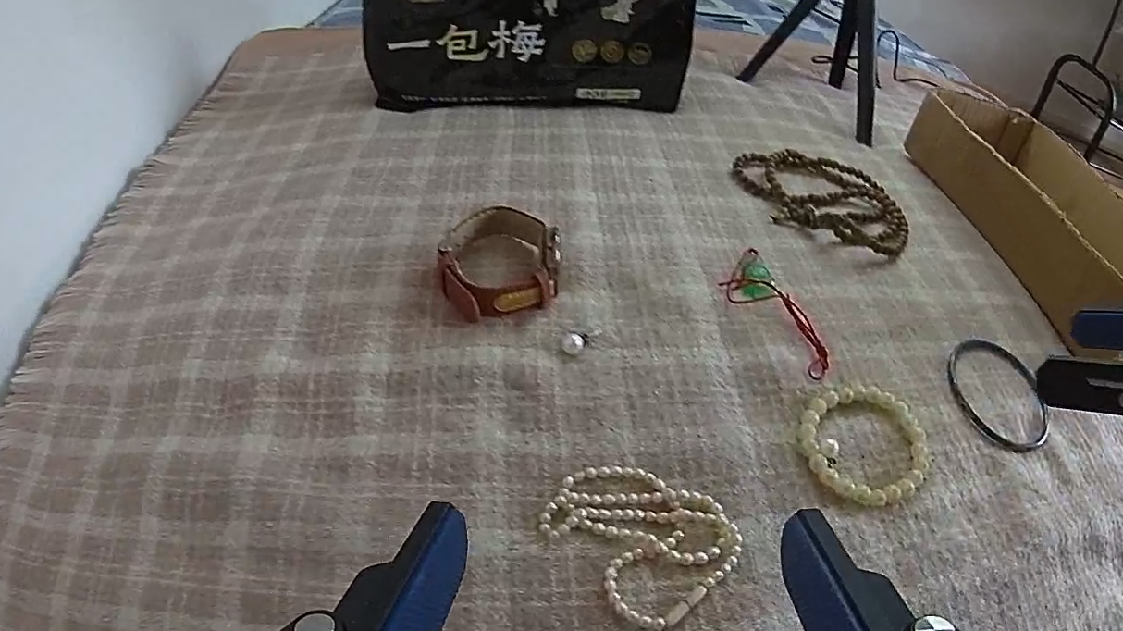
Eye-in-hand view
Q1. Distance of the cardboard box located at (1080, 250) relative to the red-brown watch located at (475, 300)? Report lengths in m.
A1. approx. 0.348 meters

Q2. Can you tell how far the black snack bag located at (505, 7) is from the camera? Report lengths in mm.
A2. approx. 340 millimeters

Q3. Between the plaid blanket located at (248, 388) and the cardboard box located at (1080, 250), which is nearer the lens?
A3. the plaid blanket

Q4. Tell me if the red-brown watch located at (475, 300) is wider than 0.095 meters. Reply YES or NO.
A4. NO

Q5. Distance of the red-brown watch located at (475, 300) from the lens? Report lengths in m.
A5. approx. 0.238 meters

